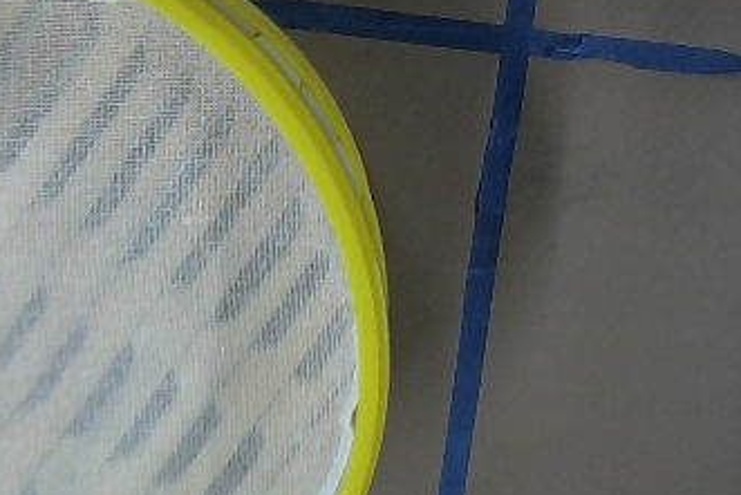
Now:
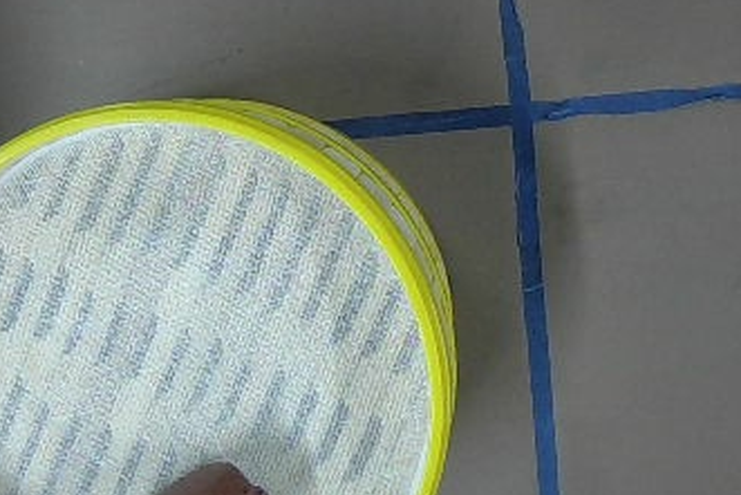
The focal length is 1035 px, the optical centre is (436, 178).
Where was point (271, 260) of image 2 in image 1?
[143, 189]
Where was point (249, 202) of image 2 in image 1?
[125, 96]
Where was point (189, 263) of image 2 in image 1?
[14, 168]
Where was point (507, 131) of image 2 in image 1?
[493, 59]
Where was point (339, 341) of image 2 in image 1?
[223, 320]
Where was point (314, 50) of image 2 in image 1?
out of view
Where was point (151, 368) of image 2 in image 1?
out of view
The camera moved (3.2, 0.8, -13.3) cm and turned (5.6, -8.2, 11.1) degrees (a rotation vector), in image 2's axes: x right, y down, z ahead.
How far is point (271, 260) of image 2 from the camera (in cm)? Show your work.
In image 1: (143, 189)
Lens distortion: small
With the camera's turn undone = (143, 189) rotated by (-5.6, 8.2, -11.1) degrees = (312, 329)
Parallax in y = 329 - 260 = 69 px
Pixels from centre = 329 - 178 = 151 px
Depth = (focal length * move down - pixels from centre * move ahead) / parallax = (1035 * 0.8 - 151 * (-13.3)) / 69 = (828 - (-2008.3)) / 69 = 2836.3 / 69 = 41.1 cm
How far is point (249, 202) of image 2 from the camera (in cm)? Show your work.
In image 1: (125, 96)
Lens distortion: small
With the camera's turn undone = (125, 96) rotated by (-5.6, 8.2, -11.1) degrees = (280, 243)
Parallax in y = 243 - 202 = 41 px
Pixels from centre = 243 - 178 = 65 px
Depth = (focal length * move down - pixels from centre * move ahead) / parallax = (1035 * 0.8 - 65 * (-13.3)) / 41 = (828 - (-864.5)) / 41 = 1692.5 / 41 = 41.3 cm
